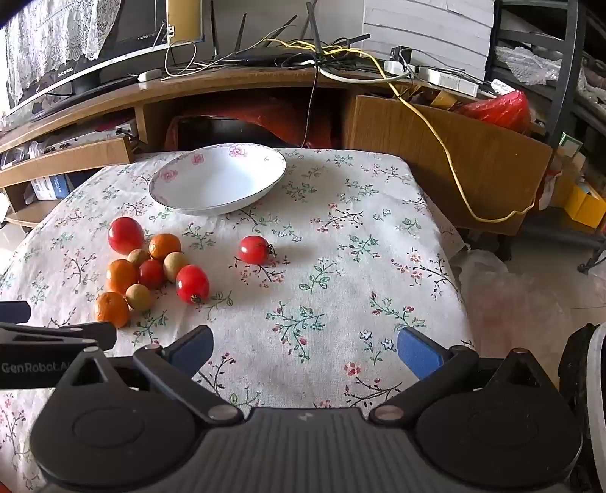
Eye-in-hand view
In the comparison between the point at x=197, y=285 and the point at x=476, y=255, the closer to the camera is the point at x=197, y=285.
As the crow flies, the point at x=330, y=145 to the point at x=501, y=129 is 359 mm.
From the camera's viewpoint, the farther of the point at x=202, y=474 and the point at x=349, y=258 is the point at x=349, y=258.
